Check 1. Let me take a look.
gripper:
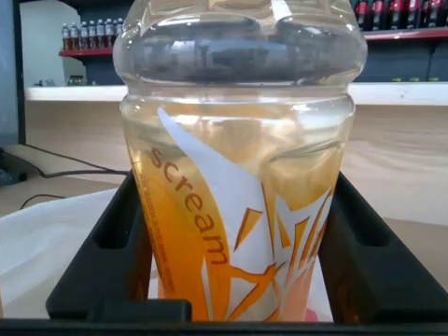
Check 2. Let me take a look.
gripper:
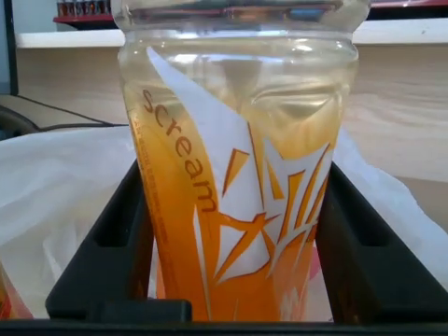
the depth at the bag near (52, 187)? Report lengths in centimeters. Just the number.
21.9
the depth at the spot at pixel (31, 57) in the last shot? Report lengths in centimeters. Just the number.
51.4
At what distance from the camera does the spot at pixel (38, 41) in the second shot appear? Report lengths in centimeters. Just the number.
38.2
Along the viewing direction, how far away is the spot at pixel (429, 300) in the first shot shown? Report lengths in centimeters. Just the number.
6.6
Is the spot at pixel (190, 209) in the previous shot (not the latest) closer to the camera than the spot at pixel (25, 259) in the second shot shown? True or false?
True
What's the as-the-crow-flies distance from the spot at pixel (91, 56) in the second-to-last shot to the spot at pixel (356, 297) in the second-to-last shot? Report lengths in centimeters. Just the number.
207.5
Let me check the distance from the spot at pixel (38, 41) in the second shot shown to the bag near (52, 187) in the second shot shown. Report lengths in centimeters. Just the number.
26.8
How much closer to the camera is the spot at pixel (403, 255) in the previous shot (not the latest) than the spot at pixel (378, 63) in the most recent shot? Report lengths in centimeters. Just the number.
29.7
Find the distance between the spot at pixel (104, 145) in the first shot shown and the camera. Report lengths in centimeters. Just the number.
53.4
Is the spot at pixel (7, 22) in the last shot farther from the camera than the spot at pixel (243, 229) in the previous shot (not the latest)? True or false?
True
